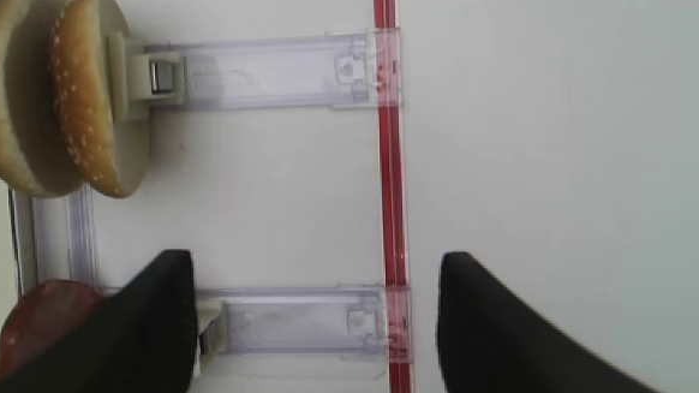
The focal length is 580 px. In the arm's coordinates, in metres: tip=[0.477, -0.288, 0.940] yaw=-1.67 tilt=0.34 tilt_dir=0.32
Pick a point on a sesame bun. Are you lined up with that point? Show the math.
Sesame bun: pixel (9, 93)
Going straight down, the gripper lands at: (364, 176)
Error right in the image ≈ -0.125 m
Error up in the image ≈ 0.040 m
Image right, in the arm's axes = (cos(yaw), sin(yaw)) = (cos(-1.67), sin(-1.67)) = (-0.099, -0.995)
Image up, in the arm's axes = (-sin(yaw), cos(yaw)) = (0.995, -0.099)
Move = error right × image right + error up × image up = -0.125 × (-0.099, -0.995) + 0.040 × (0.995, -0.099) = (0.052, 0.120) m
Goal = tip + move = (0.477, -0.288) + (0.052, 0.120) = (0.529, -0.168) m
Distance to move = √(0.052² + 0.120²) = 0.131 m
Lined up (within 0.02 m)? 0.131 ≥ 0.02, so no
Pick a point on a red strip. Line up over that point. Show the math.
Red strip: pixel (395, 263)
Going straight down, the gripper lands at: (364, 176)
Error right in the image ≈ 0.016 m
Error up in the image ≈ -0.044 m
Image right, in the arm's axes = (cos(yaw), sin(yaw)) = (cos(-1.67), sin(-1.67)) = (-0.099, -0.995)
Image up, in the arm's axes = (-sin(yaw), cos(yaw)) = (0.995, -0.099)
Move = error right × image right + error up × image up = 0.016 × (-0.099, -0.995) + (-0.044) × (0.995, -0.099) = (-0.045, -0.012) m
Goal = tip + move = (0.477, -0.288) + (-0.045, -0.012) = (0.432, -0.300) m
Distance to move = √((-0.045)² + (-0.012)²) = 0.047 m
Lined up to begin with (within 0.02 m)? 0.047 ≥ 0.02, so no
